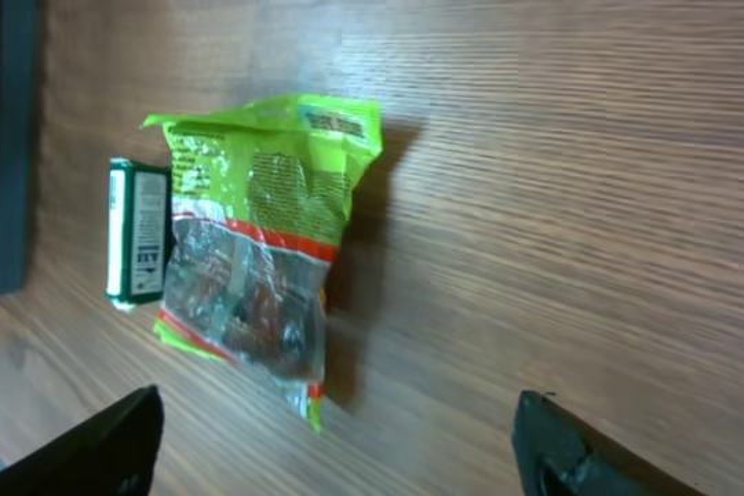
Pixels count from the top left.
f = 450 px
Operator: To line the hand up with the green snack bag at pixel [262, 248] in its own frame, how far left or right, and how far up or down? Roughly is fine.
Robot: Left 4 cm and down 3 cm.
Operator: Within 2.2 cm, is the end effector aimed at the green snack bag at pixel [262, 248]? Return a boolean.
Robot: False
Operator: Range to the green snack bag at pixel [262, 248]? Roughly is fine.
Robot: 23 cm.
